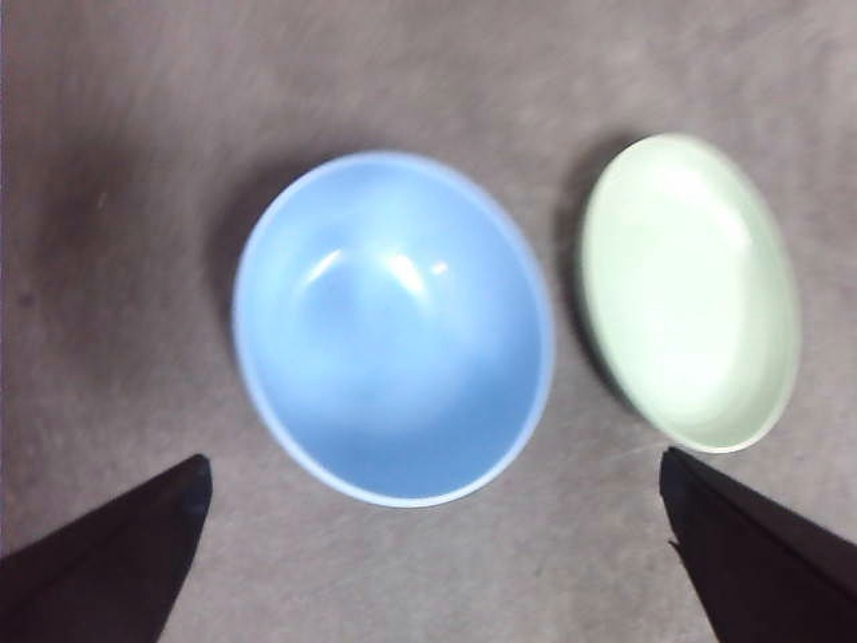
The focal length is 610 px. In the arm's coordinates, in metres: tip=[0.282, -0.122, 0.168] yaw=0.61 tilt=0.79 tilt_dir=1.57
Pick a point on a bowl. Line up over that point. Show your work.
Bowl: pixel (395, 326)
Going straight down, the gripper lands at: (255, 479)
Error right in the image ≈ 0.057 m
Error up in the image ≈ 0.070 m
Image right, in the arm's axes = (cos(yaw), sin(yaw)) = (cos(0.61), sin(0.61)) = (0.820, 0.573)
Image up, in the arm's axes = (-sin(yaw), cos(yaw)) = (-0.573, 0.820)
Move = error right · image right + error up · image up = 0.057 · (0.820, 0.573) + 0.070 · (-0.573, 0.820) = (0.007, 0.090) m
Target = tip + move = (0.282, -0.122) + (0.007, 0.090) = (0.289, -0.032) m
Length of the move = √(0.007² + 0.090²) = 0.090 m
Lined up to begin with (within 0.02 m)? 0.090 ≥ 0.02, so no
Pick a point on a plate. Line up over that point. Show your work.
Plate: pixel (690, 290)
Going straight down, the gripper lands at: (255, 479)
Error right in the image ≈ 0.276 m
Error up in the image ≈ 0.124 m
Image right, in the arm's axes = (cos(yaw), sin(yaw)) = (cos(0.61), sin(0.61)) = (0.820, 0.573)
Image up, in the arm's axes = (-sin(yaw), cos(yaw)) = (-0.573, 0.820)
Move = error right · image right + error up · image up = 0.276 · (0.820, 0.573) + 0.124 · (-0.573, 0.820) = (0.155, 0.260) m
Target = tip + move = (0.282, -0.122) + (0.155, 0.260) = (0.437, 0.138) m
Length of the move = √(0.155² + 0.260²) = 0.303 m
Lined up to begin with (within 0.02 m)? 0.303 ≥ 0.02, so no
